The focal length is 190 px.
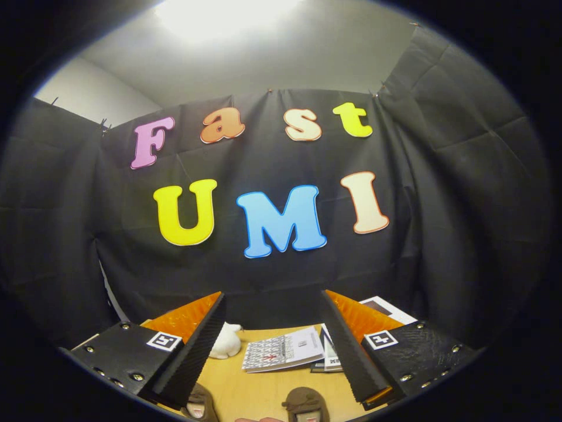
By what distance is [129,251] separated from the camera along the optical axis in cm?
77.7

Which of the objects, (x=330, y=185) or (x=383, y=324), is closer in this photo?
(x=383, y=324)

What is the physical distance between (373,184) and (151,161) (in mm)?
1172

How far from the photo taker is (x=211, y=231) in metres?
0.812

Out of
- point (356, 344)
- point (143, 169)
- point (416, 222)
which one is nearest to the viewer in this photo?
point (356, 344)

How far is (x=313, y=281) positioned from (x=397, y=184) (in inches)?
25.74

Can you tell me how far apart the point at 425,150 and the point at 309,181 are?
1.913 ft

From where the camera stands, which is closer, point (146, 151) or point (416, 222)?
point (416, 222)

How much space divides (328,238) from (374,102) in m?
0.958

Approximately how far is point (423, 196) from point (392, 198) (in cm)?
16.0

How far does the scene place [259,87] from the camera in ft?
5.041

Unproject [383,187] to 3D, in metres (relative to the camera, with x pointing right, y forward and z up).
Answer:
(0.487, 0.815, 0.133)

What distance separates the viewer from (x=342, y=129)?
890 millimetres

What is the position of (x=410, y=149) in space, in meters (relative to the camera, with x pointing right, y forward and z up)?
(0.626, 0.734, 0.350)

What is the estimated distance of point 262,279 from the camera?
2.547ft

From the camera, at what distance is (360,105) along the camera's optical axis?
896mm

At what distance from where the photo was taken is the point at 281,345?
45.1 cm

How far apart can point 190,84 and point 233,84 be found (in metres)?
0.553

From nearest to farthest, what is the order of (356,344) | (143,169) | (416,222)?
(356,344), (416,222), (143,169)

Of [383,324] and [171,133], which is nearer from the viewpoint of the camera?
[383,324]

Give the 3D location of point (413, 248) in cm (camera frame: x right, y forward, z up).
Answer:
(62.2, 72.8, -19.3)

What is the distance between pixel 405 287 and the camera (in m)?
0.723

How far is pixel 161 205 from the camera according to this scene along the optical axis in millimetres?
828
